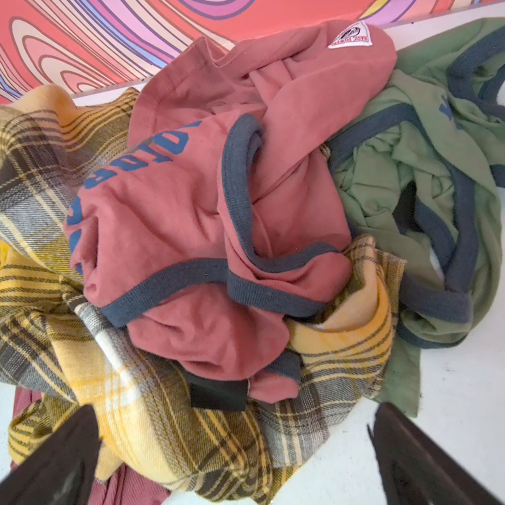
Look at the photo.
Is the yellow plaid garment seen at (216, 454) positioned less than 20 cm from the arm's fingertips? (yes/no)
yes

